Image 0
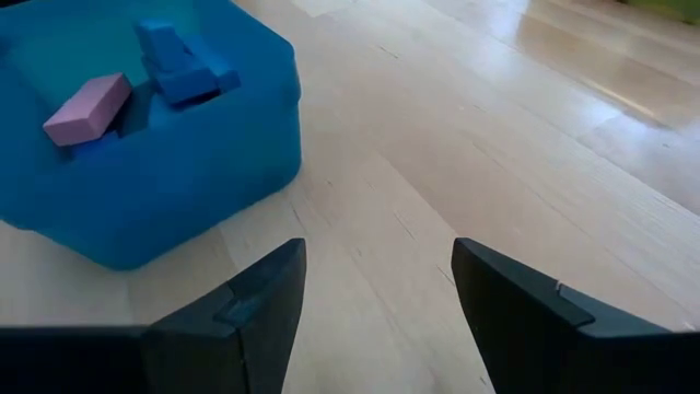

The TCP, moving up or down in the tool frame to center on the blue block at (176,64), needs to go 5.7 centimetres up.
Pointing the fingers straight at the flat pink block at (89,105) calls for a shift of 16.3 centimetres left and 3.4 centimetres up.
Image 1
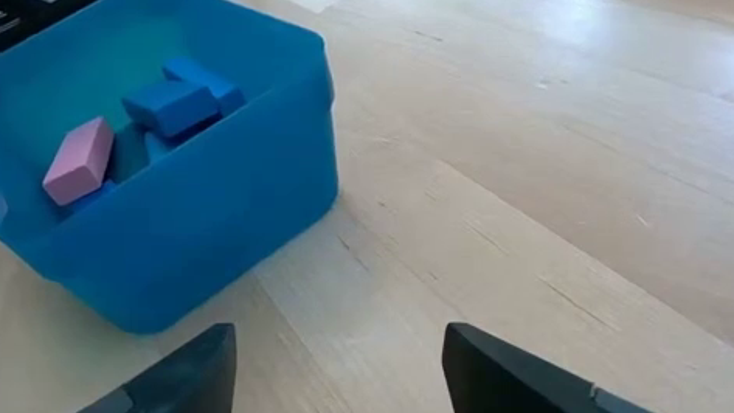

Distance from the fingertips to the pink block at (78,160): 19.0 centimetres.
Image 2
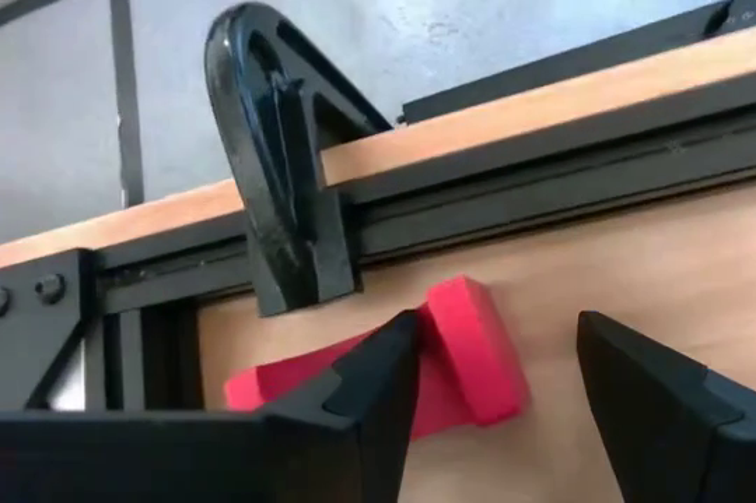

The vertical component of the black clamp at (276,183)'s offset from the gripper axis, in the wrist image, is 3.7 centimetres up.
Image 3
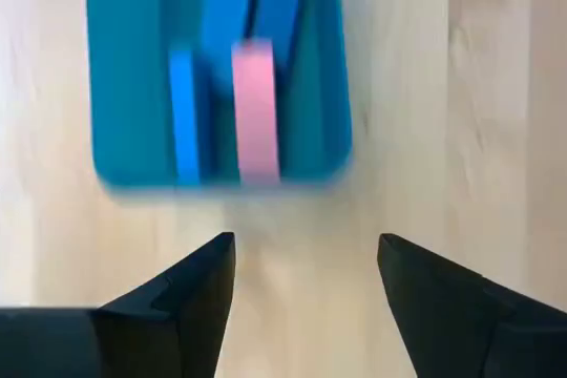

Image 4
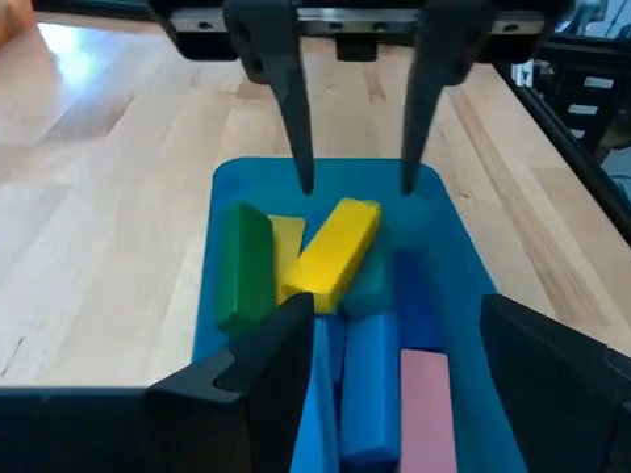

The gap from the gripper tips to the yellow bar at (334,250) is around 11.4 centimetres.
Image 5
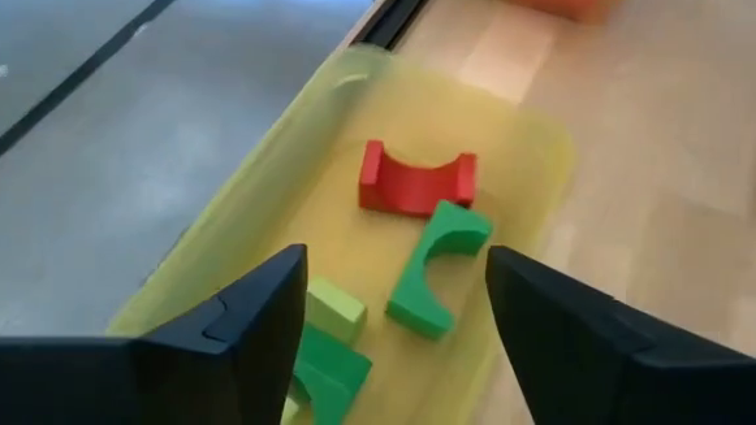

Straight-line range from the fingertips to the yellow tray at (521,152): 13.3 centimetres.
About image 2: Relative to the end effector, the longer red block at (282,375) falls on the left.
